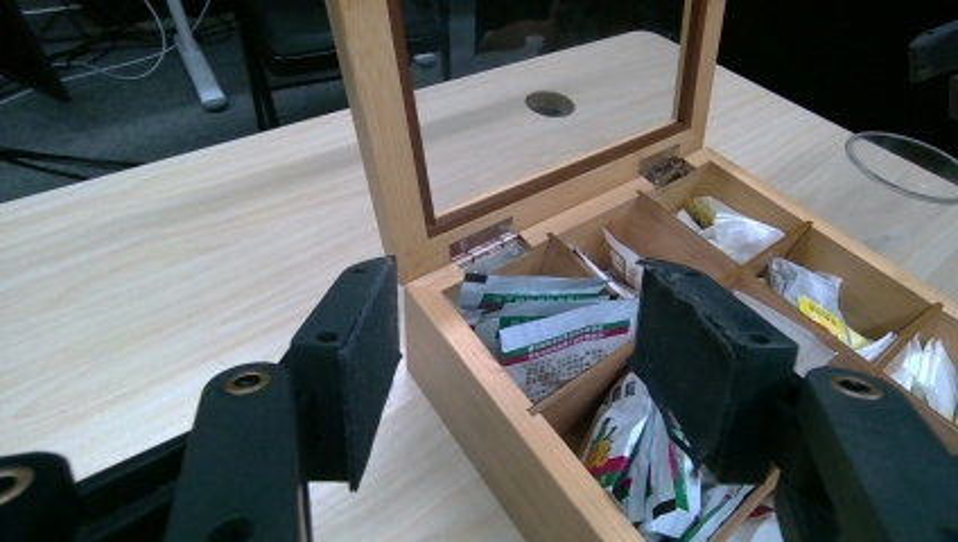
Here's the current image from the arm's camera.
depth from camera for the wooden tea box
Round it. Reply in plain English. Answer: Maybe 10 inches.
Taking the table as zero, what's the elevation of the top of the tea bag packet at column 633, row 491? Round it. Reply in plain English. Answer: It reaches 3 inches.
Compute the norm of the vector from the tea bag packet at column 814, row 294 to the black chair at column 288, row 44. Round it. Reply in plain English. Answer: Just about 40 inches.
